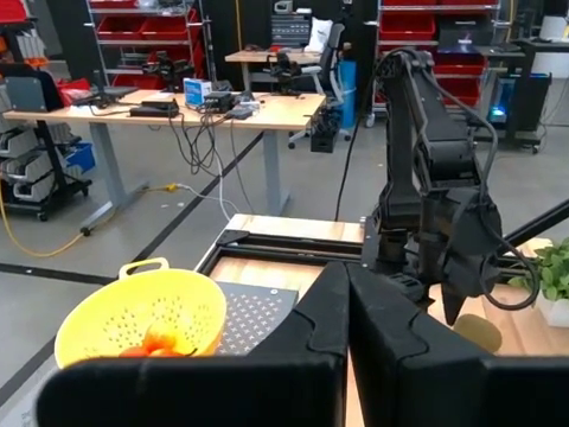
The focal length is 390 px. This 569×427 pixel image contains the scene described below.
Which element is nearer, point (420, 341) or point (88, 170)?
point (420, 341)

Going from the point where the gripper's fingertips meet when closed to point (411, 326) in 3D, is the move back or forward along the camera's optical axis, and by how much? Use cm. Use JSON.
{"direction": "back", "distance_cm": 4.1}

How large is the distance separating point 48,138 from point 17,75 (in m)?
0.54

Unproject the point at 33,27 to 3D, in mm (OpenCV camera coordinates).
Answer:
(-1615, -1199, 2590)

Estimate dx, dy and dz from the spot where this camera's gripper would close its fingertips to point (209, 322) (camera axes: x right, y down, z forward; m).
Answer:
(-0.095, 0.093, 0.296)

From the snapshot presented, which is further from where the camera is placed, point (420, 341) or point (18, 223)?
point (18, 223)

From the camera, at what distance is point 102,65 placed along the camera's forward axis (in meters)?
4.71

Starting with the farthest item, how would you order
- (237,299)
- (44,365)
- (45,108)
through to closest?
(45,108) > (44,365) > (237,299)

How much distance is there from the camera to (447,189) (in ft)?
1.55

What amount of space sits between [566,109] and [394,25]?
7.748 ft

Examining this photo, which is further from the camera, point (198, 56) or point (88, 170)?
point (198, 56)

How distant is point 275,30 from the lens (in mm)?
4286

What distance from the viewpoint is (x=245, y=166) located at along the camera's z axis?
3.47m

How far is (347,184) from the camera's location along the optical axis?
312.7 centimetres

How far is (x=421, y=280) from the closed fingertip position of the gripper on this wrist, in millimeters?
443

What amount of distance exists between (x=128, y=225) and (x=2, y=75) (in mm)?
1099

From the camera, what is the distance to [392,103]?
669 mm

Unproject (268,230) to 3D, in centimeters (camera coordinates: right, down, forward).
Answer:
(-3.6, 4.1, 92.4)

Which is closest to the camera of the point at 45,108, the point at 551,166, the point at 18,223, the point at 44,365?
the point at 44,365

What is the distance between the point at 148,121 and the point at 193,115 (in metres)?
0.24

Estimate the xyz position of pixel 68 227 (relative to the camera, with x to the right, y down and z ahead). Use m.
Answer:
(-1.462, 0.094, 2.698)

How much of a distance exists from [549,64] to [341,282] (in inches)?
175.03

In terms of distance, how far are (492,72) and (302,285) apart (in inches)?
152.81

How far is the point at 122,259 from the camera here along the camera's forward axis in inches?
92.76

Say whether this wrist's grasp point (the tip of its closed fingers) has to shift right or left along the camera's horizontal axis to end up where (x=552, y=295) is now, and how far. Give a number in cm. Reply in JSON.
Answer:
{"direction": "right", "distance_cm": 39.3}

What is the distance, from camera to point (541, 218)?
638 millimetres

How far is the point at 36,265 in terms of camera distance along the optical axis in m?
2.33
